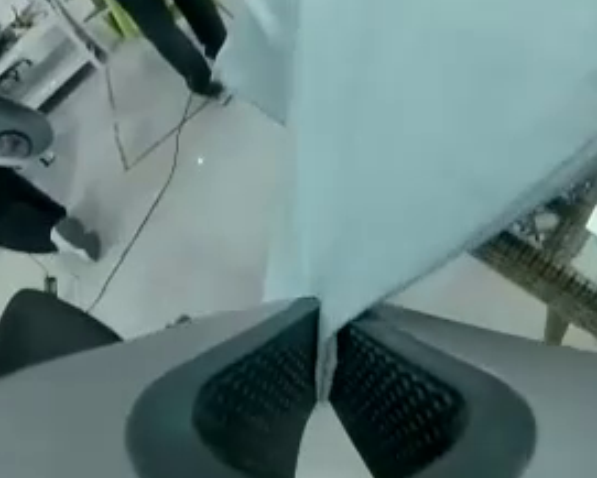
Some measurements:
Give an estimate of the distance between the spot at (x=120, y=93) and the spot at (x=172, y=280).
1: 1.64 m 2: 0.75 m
1

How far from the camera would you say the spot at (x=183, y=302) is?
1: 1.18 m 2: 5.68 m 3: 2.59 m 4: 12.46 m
1

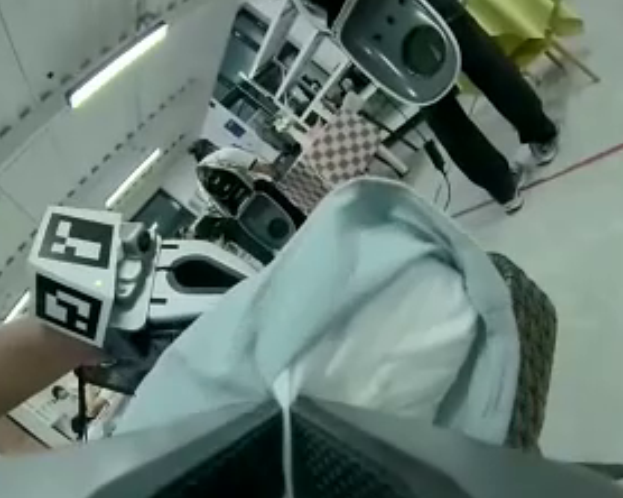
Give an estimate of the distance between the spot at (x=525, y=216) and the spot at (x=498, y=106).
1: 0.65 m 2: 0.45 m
2

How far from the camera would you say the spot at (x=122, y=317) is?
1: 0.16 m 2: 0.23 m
2

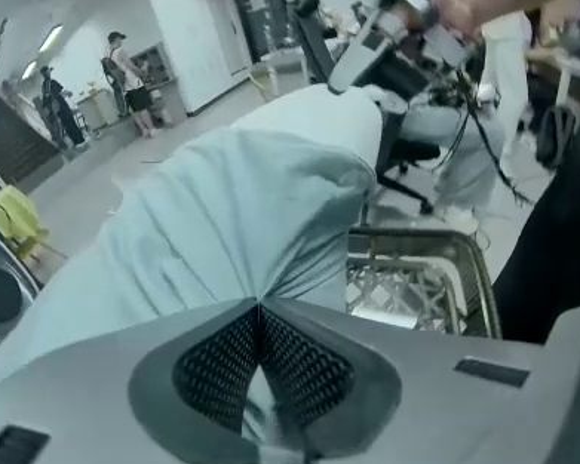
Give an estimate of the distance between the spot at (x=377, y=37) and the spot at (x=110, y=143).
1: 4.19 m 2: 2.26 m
1

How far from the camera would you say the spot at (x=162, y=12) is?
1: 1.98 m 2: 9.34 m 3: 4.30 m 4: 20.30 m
1

